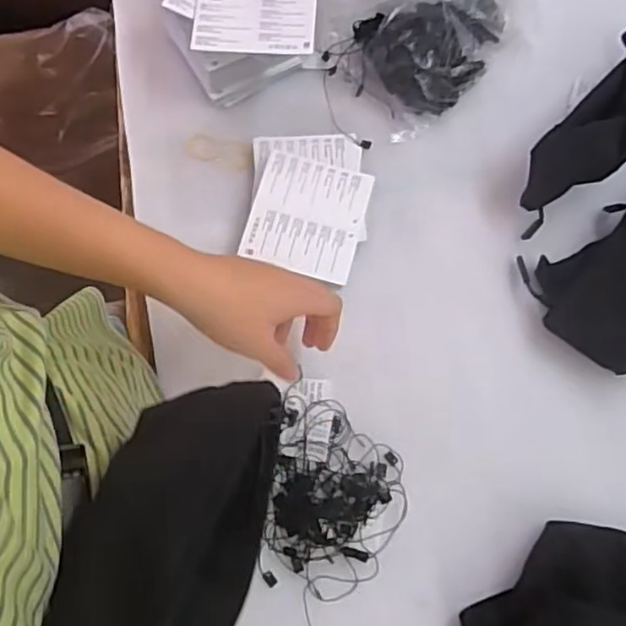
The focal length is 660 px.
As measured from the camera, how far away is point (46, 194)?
1.178 feet

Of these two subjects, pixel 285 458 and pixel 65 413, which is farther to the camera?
pixel 285 458

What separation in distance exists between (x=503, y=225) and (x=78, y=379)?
379 millimetres

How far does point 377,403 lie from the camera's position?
531 mm

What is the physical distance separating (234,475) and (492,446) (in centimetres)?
25.7

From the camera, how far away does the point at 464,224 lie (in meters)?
0.586

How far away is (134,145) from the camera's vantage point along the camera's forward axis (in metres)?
0.576

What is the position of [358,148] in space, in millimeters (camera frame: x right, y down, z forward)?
(39, -145, 581)

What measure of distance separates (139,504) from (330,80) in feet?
1.366

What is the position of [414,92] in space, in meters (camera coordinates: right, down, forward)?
(0.087, -0.192, 0.580)

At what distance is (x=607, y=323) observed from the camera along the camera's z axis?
52.9 cm

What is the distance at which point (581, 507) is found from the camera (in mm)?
513

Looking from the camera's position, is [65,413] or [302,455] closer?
[65,413]

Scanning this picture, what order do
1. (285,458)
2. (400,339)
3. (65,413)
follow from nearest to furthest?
(65,413) < (285,458) < (400,339)

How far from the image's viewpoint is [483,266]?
577 mm

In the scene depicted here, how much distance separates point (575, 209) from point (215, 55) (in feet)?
1.077

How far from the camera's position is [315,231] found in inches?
21.28

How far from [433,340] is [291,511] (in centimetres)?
17.9

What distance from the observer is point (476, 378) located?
547 millimetres

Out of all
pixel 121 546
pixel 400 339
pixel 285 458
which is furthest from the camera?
pixel 400 339

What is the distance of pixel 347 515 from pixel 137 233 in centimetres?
25.8

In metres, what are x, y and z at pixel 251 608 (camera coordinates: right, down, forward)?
(-0.045, 0.209, 0.475)
